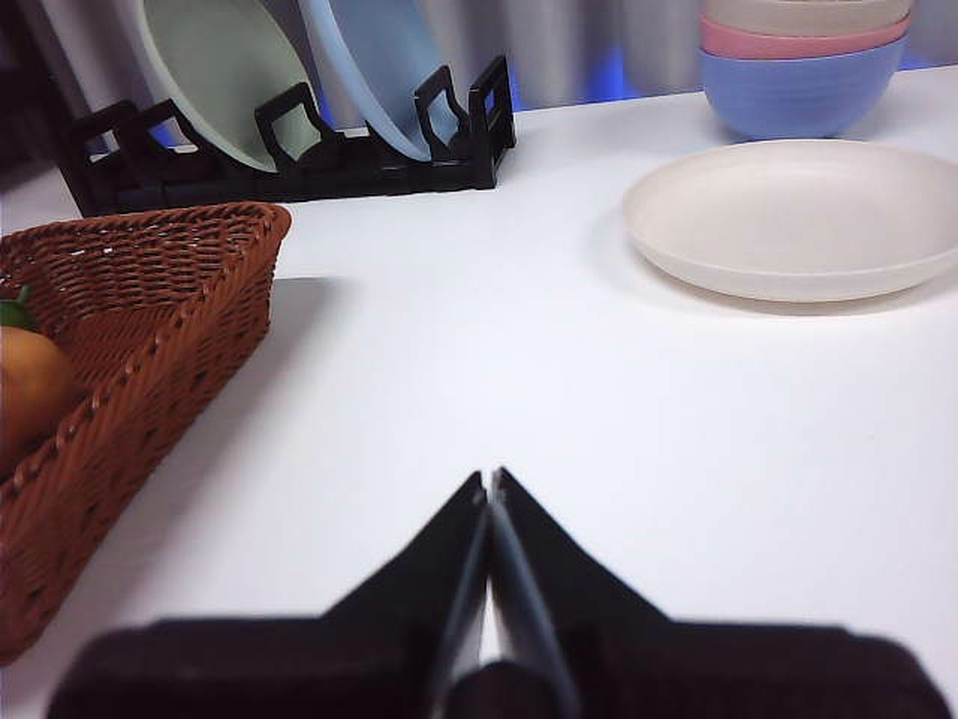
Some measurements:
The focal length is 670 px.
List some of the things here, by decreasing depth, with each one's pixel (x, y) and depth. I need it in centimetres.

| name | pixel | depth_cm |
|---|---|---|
| black dish rack | [114, 159] | 66.9 |
| white plate | [219, 60] | 60.9 |
| white plate | [380, 51] | 59.4 |
| pink bowl | [717, 39] | 50.9 |
| blue bowl | [819, 96] | 49.0 |
| brown wicker basket | [153, 312] | 43.0 |
| white plate | [801, 220] | 42.6 |
| orange fruit | [38, 384] | 29.0 |

